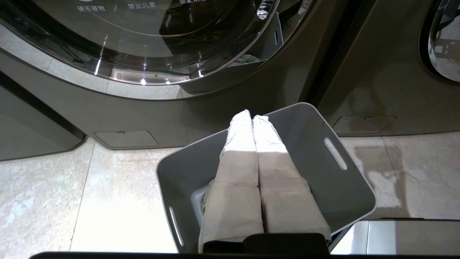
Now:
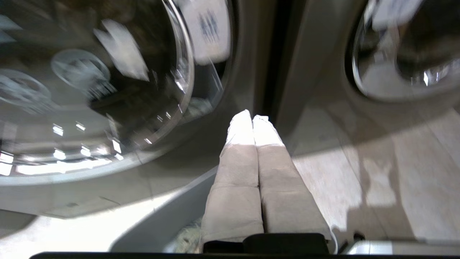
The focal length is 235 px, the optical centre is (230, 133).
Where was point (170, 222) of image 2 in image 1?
[209, 163]
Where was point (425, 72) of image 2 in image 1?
out of view
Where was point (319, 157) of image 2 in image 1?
[356, 141]
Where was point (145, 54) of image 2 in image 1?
out of view
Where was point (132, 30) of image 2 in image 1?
out of view
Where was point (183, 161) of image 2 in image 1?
[229, 110]
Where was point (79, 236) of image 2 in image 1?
[115, 168]
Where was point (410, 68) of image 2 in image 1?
out of view
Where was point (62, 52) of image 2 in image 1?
out of view
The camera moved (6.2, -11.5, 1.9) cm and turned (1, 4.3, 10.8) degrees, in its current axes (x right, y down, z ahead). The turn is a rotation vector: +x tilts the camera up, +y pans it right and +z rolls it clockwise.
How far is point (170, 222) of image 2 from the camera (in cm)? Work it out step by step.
In image 1: (209, 163)
Lens distortion: small
Corrected for the turn = (209, 163) rotated by (-1, -4.3, -10.8) degrees = (198, 173)
Disparity in y = 173 - 222 = -49 px
Pixels from centre = 173 - 133 = 40 px
Depth = (focal length * move down - pixels from centre * move ahead) / disparity = (235 * (-11.5) - 40 * 1.9) / (-49) = (-2702.5 - 76) / (-49) = -2778.5 / (-49) = 56.7 cm
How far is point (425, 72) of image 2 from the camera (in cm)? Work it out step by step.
In image 1: out of view, so can't triangulate
Estimated depth: about 47.2 cm
